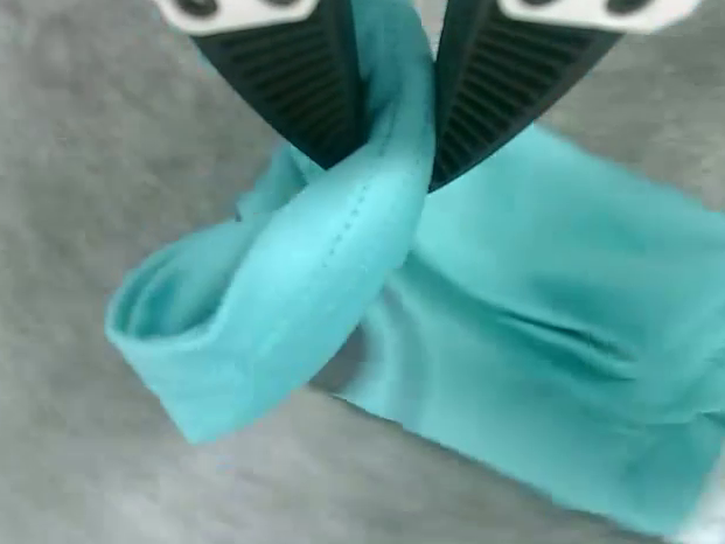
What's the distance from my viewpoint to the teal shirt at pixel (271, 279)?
0.107 m.
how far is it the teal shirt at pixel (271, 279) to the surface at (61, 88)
0.176 m.
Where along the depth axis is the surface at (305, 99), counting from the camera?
0.096 m.
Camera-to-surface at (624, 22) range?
0.071 m.
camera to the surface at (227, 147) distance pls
0.211 m.
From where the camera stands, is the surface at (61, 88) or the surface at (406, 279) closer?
The surface at (406, 279).
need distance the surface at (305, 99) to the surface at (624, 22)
0.052 m.
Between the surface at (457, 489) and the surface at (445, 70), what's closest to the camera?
The surface at (445, 70).
